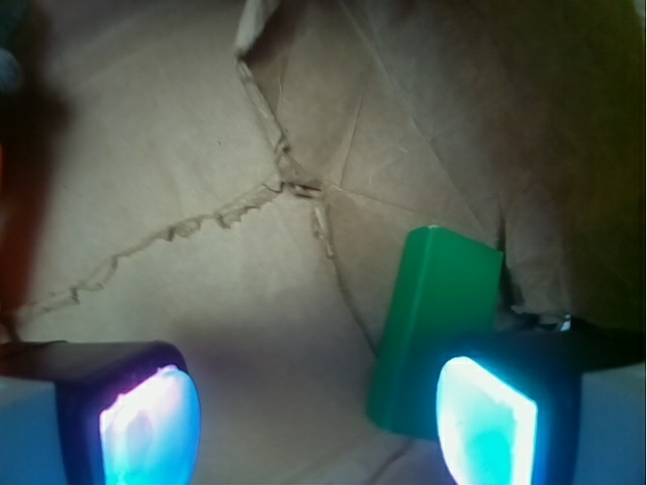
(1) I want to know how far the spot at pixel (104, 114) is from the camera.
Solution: about 11 centimetres
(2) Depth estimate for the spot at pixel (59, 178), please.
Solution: about 11 centimetres
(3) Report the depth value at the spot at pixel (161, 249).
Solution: about 11 centimetres
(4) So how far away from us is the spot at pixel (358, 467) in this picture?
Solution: about 12 centimetres
